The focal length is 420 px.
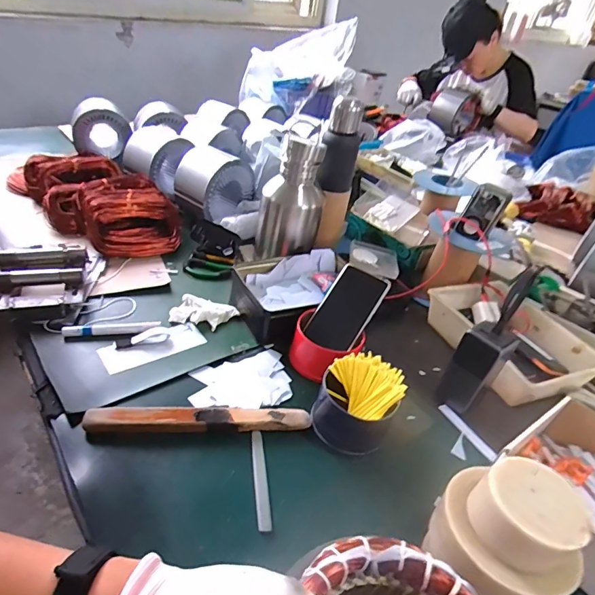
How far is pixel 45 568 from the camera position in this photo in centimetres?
26.3

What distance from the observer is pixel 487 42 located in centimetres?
172.1

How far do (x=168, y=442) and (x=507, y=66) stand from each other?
2013 mm

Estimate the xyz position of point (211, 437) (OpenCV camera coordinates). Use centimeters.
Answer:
(-10.7, 17.4, 50.5)

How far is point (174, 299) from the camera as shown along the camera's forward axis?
2.334 feet

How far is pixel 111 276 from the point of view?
2.467 ft

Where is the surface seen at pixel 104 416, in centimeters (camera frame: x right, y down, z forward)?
(-23.6, 14.5, 48.6)

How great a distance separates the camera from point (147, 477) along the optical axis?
0.451 meters

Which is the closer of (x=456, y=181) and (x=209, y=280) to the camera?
(x=209, y=280)

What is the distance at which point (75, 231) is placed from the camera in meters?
0.872

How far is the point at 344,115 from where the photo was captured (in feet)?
2.689

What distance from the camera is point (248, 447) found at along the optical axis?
1.664 feet

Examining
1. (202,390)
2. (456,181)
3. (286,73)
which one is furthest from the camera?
(286,73)

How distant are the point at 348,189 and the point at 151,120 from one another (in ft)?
1.936

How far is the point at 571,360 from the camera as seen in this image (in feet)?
2.348

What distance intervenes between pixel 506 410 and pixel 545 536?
1.158 feet

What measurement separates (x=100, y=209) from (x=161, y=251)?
0.465 ft

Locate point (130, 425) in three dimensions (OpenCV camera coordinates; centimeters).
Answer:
(-20.3, 15.6, 48.6)

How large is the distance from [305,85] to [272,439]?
4.228 ft

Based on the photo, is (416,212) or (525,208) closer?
(416,212)

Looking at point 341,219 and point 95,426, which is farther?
point 341,219

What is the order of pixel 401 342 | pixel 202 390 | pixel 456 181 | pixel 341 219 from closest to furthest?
pixel 202 390
pixel 401 342
pixel 341 219
pixel 456 181

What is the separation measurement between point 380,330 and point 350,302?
0.453ft
